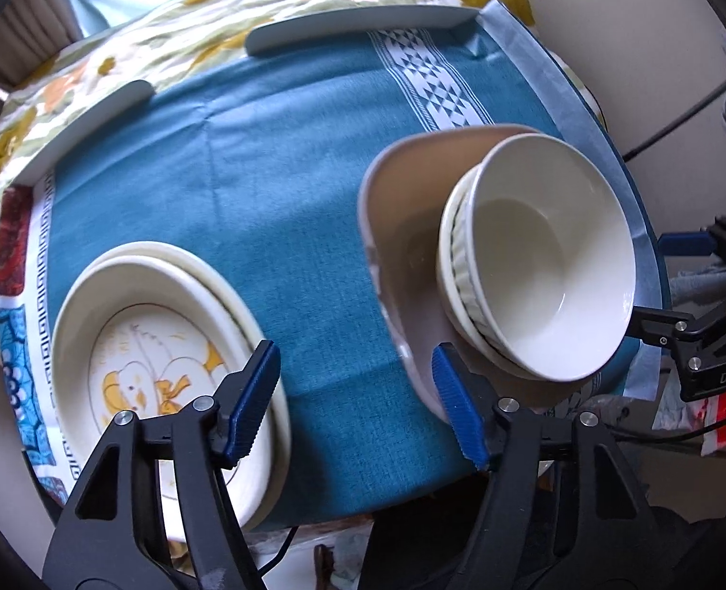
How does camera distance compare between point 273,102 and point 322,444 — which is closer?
point 322,444

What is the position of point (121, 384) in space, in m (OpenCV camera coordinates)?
(-0.166, 0.066, 0.147)

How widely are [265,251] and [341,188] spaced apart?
0.216 feet

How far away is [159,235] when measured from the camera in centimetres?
18.0

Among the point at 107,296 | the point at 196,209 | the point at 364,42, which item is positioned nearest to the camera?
the point at 107,296

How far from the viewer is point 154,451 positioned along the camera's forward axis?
0.207 ft

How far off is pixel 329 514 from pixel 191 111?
350mm

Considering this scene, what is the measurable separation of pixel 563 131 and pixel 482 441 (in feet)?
0.904

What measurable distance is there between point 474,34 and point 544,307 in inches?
12.77

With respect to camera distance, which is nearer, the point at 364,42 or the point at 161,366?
the point at 161,366

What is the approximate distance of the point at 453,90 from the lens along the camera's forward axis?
21.6cm

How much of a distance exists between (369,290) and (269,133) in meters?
0.144

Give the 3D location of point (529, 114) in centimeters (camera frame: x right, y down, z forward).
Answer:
(16.1, -16.8, 21.0)

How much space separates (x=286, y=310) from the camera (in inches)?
7.07

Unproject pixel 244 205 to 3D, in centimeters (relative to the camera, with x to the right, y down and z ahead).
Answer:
(-8.2, -6.1, 18.6)

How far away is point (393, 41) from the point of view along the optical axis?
0.227 metres

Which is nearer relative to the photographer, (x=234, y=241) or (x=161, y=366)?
(x=161, y=366)

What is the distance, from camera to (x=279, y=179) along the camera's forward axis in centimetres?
19.0

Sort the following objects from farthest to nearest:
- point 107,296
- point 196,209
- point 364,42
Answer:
point 364,42 → point 196,209 → point 107,296

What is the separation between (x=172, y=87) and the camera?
0.201 metres

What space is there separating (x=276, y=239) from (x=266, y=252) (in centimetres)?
1.1

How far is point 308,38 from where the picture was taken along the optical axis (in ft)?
0.715

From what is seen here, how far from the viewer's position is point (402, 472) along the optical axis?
6.54 inches
